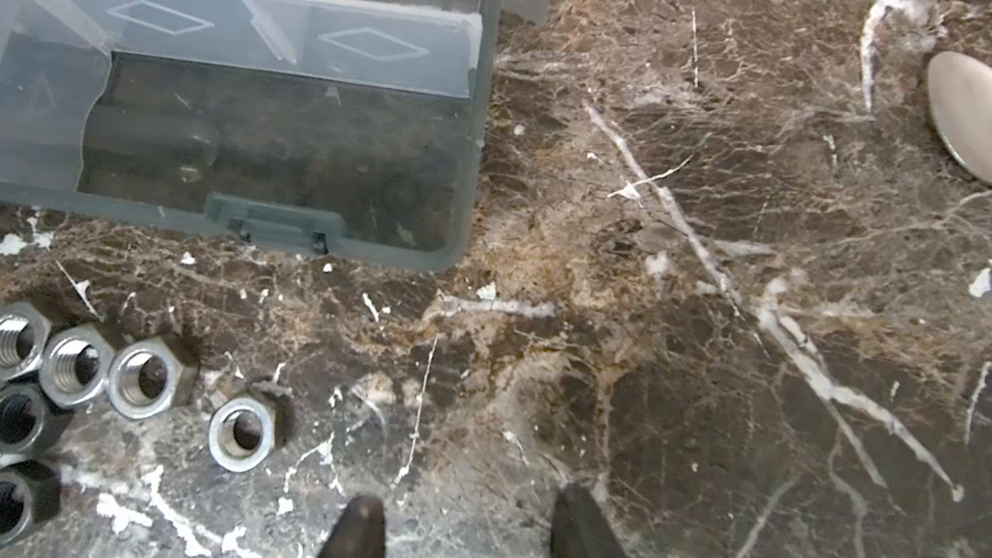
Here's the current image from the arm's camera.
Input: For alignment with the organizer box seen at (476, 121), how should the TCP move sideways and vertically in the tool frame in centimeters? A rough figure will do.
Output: Right by 0cm, up by 3cm.
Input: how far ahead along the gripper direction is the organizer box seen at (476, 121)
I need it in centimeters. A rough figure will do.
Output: About 9cm.
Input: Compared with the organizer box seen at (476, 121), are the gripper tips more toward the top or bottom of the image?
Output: Bottom.
